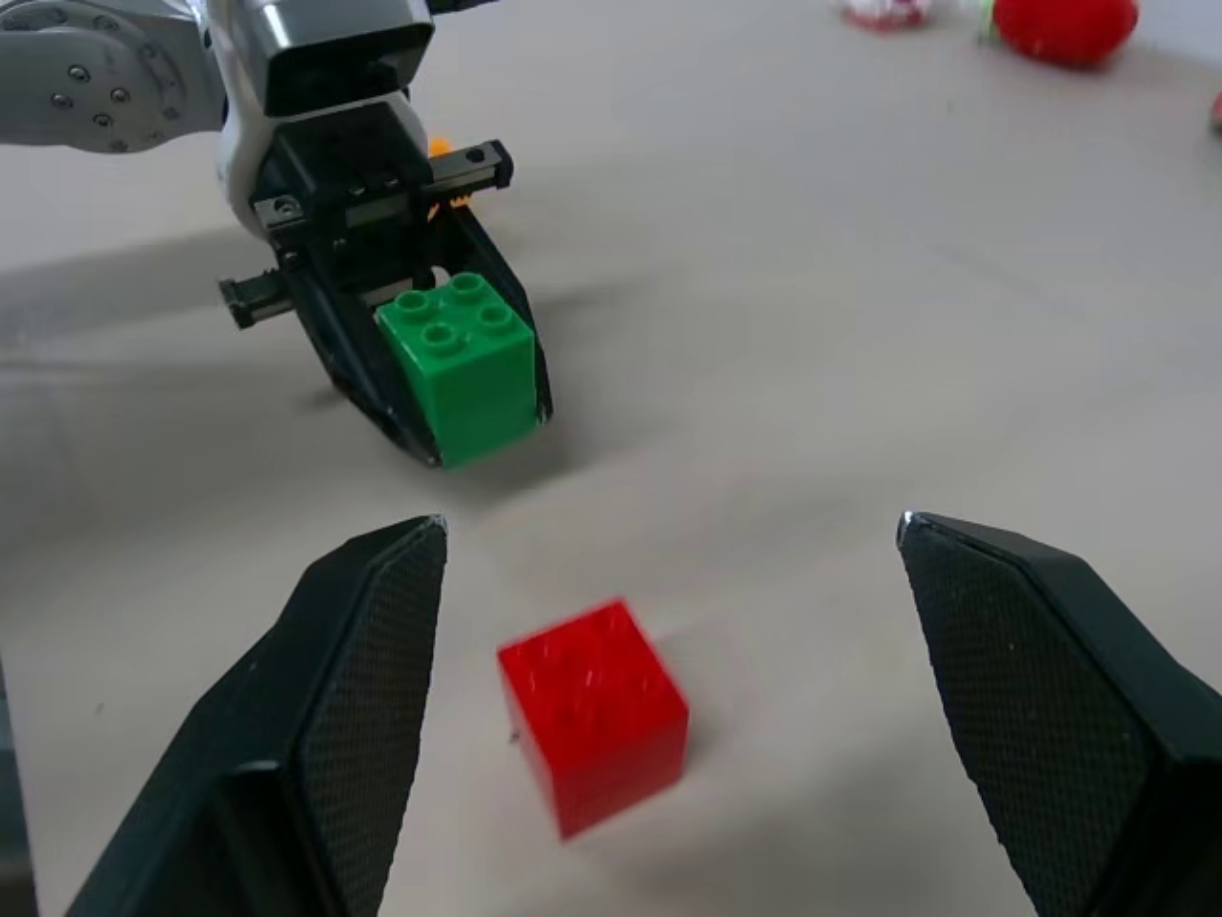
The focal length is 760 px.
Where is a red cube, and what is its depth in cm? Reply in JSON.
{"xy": [596, 705], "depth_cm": 14.8}
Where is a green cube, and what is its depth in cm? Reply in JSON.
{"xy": [464, 348], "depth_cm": 19.1}
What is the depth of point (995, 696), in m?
0.078
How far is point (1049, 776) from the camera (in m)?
0.069
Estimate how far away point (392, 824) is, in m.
0.077
